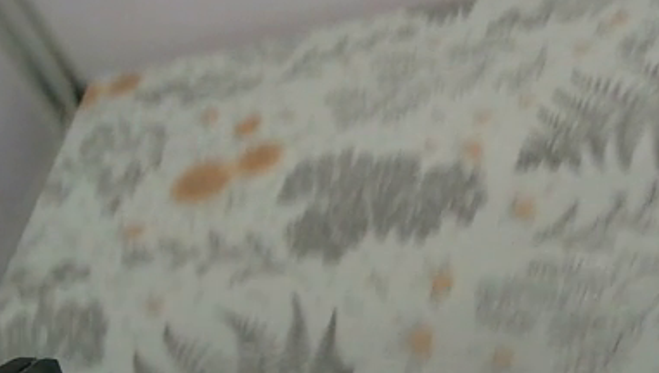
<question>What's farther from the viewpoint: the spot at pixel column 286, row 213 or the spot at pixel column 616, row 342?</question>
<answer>the spot at pixel column 286, row 213</answer>
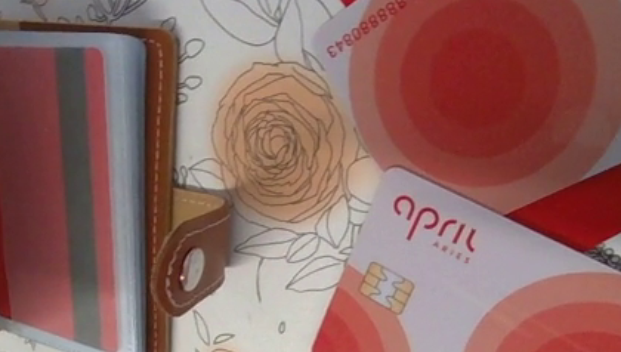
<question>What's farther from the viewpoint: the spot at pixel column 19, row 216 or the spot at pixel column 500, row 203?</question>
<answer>the spot at pixel column 19, row 216</answer>
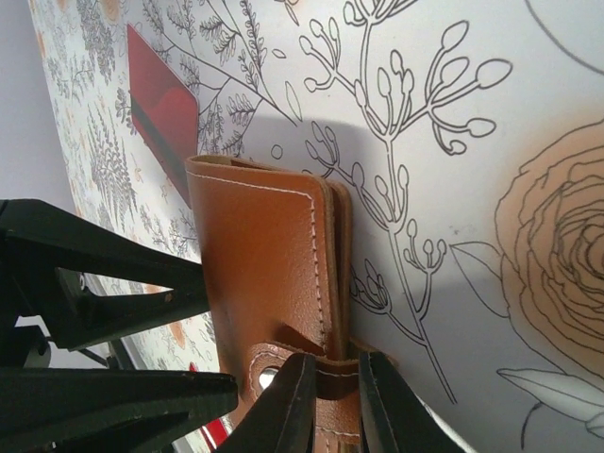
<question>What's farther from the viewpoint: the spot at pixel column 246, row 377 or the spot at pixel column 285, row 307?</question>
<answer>the spot at pixel column 246, row 377</answer>
